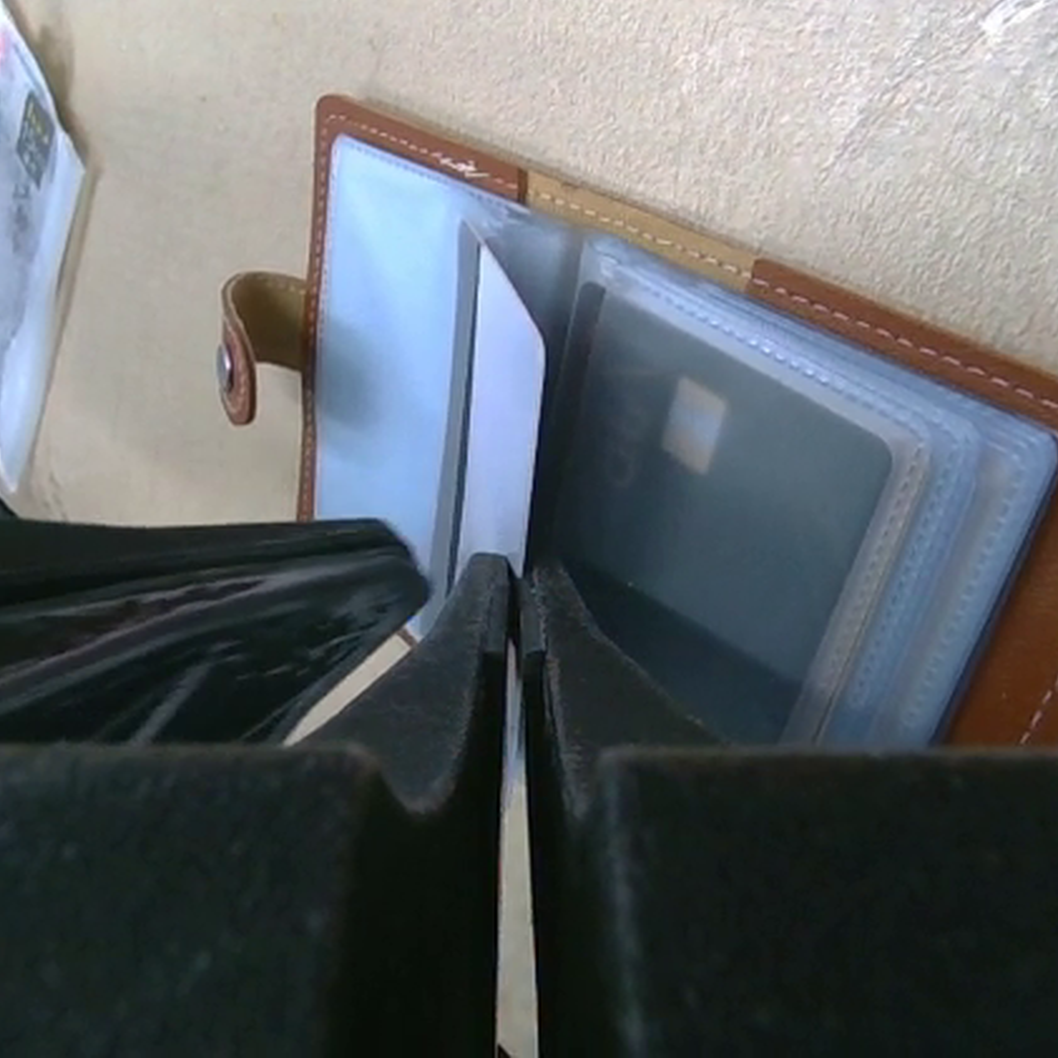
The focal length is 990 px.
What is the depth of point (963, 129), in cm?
11.0
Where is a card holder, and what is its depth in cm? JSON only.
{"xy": [1006, 506], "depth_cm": 11.0}
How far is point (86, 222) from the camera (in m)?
0.301
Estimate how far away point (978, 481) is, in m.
0.112
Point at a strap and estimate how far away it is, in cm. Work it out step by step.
Location: (265, 302)
Endpoints: (219, 348), (302, 348)
Size in the image = 302 − 219 = 83 px
Physical size ≈ 1.7 cm
Depth = focal length × physical size / size in the image = 990 × 1.7 / 83 = 20.3 cm
